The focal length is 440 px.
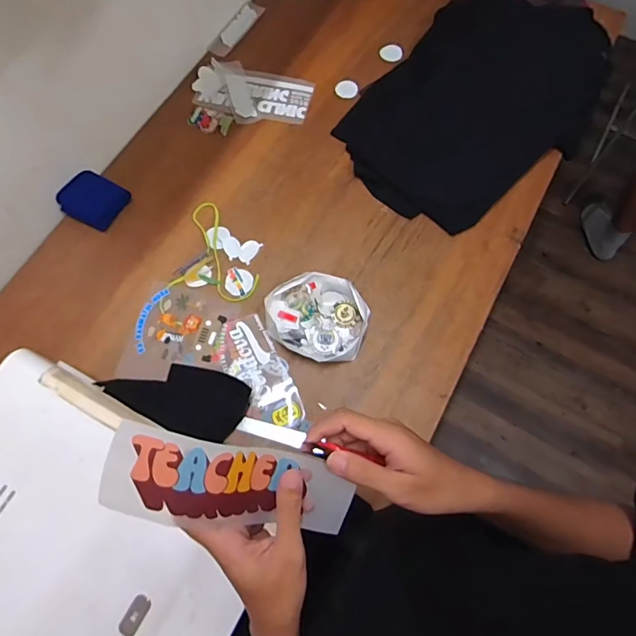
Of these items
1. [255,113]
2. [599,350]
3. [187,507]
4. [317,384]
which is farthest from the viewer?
[599,350]

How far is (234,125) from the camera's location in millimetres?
1051

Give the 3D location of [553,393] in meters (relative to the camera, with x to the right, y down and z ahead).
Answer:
(0.877, 0.280, 1.635)

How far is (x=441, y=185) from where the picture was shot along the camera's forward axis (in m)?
0.96

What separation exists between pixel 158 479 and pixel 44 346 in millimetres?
721

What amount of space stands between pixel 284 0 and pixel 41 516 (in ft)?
4.31

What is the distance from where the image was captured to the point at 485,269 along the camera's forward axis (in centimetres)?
92.8

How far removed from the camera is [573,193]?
6.194 ft

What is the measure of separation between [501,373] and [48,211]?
1.51 meters

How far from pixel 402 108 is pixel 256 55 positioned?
1.377 ft

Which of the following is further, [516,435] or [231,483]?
[516,435]

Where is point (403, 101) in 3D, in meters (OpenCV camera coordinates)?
(0.200, -0.506, 1.027)

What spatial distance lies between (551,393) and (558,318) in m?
0.34

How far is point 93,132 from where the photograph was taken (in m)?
0.96

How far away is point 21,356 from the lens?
68.8 centimetres

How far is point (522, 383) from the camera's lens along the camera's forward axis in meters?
1.64

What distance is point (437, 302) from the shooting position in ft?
2.95

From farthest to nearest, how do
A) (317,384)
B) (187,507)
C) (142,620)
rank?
(317,384) > (142,620) > (187,507)

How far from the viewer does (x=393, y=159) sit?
981 millimetres

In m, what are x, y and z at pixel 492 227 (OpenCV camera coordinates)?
(0.379, -0.196, 0.955)

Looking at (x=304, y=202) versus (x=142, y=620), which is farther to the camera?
(x=304, y=202)

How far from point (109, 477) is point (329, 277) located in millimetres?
618

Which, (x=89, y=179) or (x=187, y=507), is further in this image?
(x=89, y=179)
